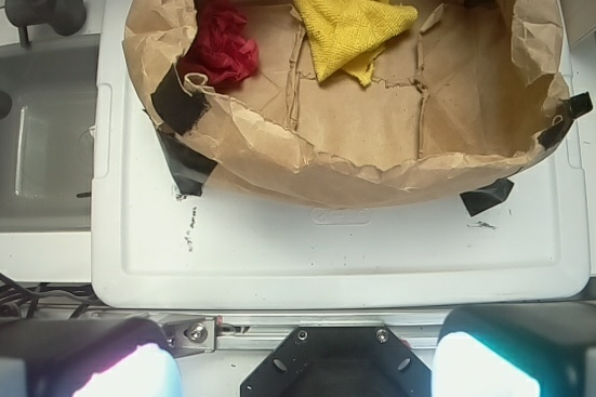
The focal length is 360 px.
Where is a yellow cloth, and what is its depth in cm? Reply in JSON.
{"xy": [349, 18], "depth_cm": 27.5}
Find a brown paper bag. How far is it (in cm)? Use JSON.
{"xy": [463, 108], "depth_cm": 30.1}
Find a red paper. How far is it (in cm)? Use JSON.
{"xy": [220, 54], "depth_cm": 27.3}
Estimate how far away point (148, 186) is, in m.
0.306
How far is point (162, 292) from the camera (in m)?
0.297
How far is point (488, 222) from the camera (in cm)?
29.7
